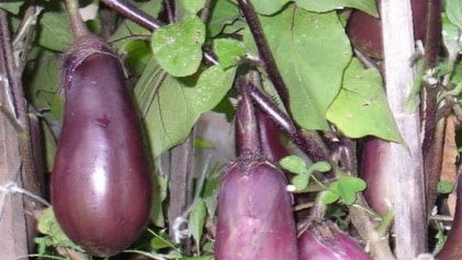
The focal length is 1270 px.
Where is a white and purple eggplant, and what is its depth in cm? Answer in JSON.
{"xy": [256, 229], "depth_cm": 104.4}
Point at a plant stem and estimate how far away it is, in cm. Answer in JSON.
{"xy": [247, 124], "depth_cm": 109.0}
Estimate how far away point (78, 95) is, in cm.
105.3
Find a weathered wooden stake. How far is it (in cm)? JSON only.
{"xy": [0, 171], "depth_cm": 116.8}
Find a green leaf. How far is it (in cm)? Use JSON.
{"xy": [308, 59], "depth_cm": 101.5}
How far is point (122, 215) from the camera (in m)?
1.051
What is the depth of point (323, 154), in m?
1.102
